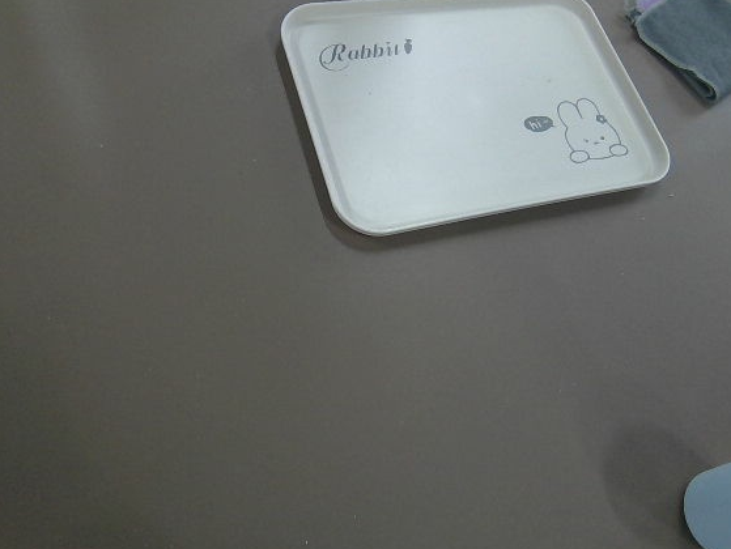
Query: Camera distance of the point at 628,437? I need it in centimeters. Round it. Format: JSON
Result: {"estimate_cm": 43}
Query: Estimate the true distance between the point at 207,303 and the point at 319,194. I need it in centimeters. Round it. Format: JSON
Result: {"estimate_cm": 12}
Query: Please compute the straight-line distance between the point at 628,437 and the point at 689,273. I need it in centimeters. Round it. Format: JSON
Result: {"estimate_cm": 16}
